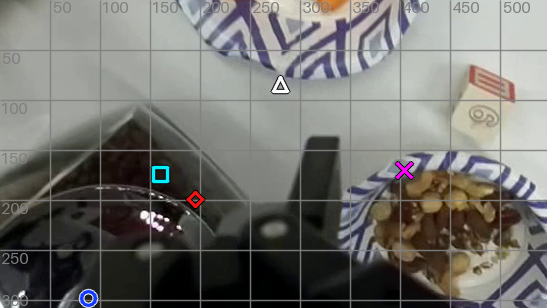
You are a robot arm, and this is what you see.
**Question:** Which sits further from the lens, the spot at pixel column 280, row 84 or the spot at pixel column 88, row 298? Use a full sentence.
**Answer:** Comparing the spot at pixel column 280, row 84 and the spot at pixel column 88, row 298, the more distant object is the spot at pixel column 280, row 84.

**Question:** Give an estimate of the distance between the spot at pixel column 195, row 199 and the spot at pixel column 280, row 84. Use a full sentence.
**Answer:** The estimated distance from the spot at pixel column 280, row 84 to the spot at pixel column 195, row 199 is 8.8 cm.

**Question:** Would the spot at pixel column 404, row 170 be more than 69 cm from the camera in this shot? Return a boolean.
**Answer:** false

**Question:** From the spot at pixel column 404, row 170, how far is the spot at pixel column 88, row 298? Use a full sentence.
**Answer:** Measured point to point, the spot at pixel column 404, row 170 and the spot at pixel column 88, row 298 are 30.7 cm apart.

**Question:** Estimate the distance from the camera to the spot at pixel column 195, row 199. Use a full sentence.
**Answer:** The depth of the spot at pixel column 195, row 199 is 44.5 cm.

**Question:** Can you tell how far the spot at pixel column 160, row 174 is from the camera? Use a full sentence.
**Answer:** Seen from the camera, the spot at pixel column 160, row 174 lies at a depth of 43.7 cm.

